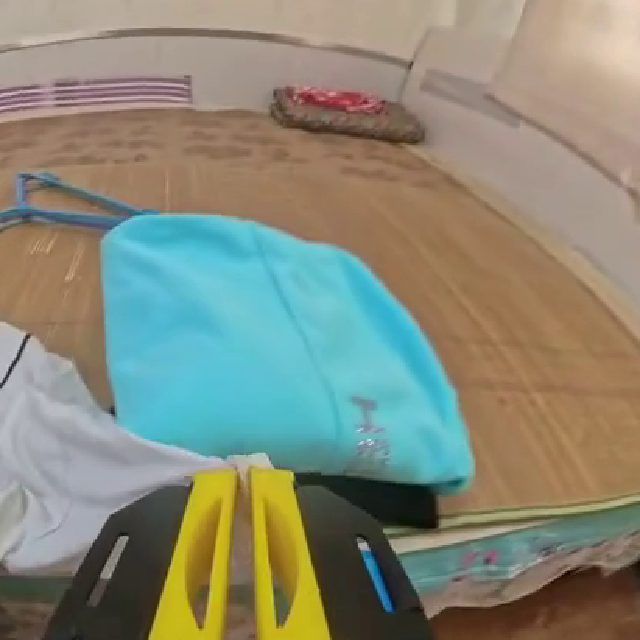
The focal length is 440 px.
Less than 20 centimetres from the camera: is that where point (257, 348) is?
no
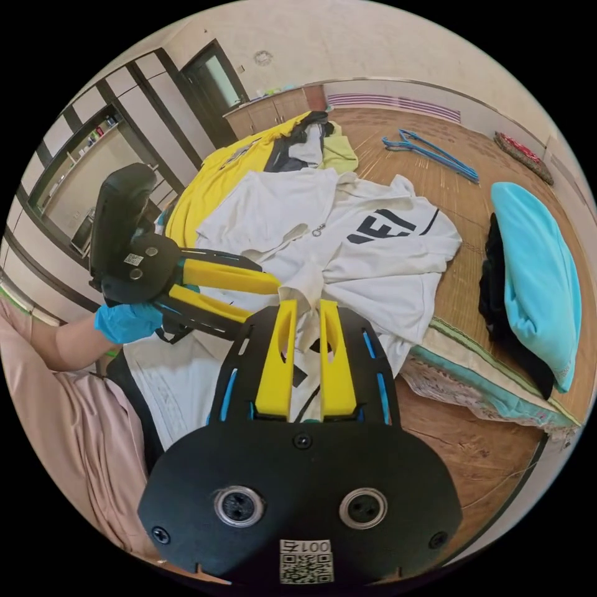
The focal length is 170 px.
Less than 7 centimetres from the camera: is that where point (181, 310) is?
no
